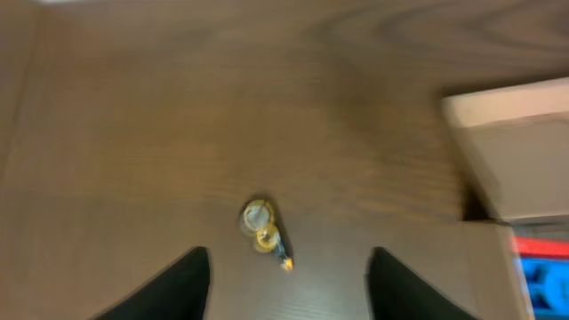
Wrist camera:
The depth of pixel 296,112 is 394mm.
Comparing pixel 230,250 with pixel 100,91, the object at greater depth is pixel 100,91.
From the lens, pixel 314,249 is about 357mm away.
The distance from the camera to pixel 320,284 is 348mm.
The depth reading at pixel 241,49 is 430mm.
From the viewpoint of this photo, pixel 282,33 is 421mm away.
